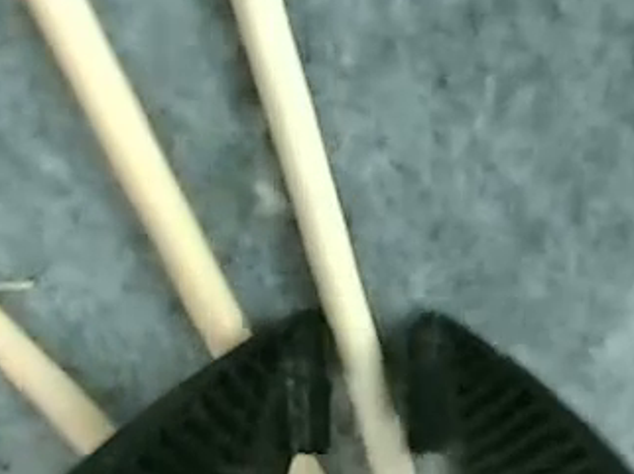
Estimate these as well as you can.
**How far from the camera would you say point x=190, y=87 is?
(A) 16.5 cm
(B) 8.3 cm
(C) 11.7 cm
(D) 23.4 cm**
(C)

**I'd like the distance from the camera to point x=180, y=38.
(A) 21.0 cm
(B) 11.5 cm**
(B)

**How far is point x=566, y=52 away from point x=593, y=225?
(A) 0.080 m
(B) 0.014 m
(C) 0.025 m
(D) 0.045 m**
(C)

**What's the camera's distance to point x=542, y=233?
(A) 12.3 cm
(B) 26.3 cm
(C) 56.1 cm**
(A)

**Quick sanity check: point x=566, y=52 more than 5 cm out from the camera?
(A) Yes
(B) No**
(A)

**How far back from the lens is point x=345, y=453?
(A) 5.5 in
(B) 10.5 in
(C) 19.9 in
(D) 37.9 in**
(A)

